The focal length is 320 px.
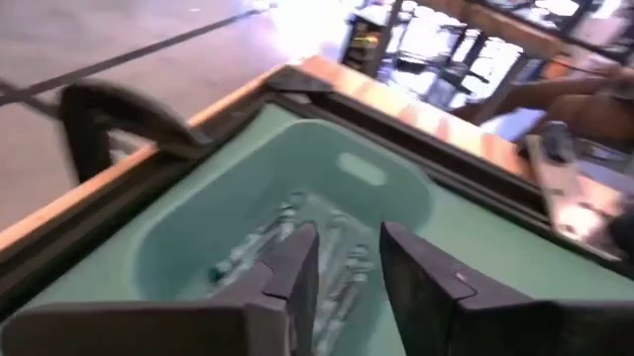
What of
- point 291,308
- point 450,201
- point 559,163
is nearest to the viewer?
point 291,308

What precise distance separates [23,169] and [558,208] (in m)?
1.449

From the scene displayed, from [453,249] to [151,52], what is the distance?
6.719 ft

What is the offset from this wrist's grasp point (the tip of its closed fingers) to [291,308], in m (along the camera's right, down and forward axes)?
(-0.015, 0.005, -0.049)

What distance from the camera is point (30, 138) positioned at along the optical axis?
46.16 inches

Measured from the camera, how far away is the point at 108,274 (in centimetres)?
18.7

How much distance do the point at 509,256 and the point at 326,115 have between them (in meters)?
0.227

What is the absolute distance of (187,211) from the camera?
194 millimetres

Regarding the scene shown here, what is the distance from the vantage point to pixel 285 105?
352mm

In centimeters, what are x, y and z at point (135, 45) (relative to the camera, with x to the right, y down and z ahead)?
(-109.5, -80.3, 188.1)

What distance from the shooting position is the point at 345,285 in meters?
0.209

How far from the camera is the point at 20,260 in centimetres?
18.4

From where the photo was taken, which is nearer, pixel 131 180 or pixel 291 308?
pixel 291 308

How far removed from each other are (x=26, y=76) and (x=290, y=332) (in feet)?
6.408

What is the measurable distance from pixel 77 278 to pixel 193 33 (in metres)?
2.414

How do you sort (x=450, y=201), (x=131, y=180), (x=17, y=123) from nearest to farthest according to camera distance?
(x=131, y=180)
(x=450, y=201)
(x=17, y=123)

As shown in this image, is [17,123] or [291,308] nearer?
[291,308]

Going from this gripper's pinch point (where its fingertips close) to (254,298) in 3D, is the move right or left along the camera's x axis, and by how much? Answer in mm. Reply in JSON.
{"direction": "left", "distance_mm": 22}

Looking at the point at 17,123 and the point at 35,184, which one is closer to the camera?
the point at 35,184

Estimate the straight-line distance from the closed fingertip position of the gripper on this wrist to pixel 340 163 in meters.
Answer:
0.155

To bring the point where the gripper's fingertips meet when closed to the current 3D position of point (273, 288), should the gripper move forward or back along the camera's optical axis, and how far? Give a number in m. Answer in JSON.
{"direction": "back", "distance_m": 0.047}

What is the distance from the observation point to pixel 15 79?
1.383 metres

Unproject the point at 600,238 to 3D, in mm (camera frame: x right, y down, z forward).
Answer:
(266, 55, 301)

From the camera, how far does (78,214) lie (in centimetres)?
20.6

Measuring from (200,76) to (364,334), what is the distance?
1.854 m

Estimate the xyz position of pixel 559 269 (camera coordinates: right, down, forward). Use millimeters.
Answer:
(212, 78, 282)

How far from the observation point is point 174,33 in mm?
2155
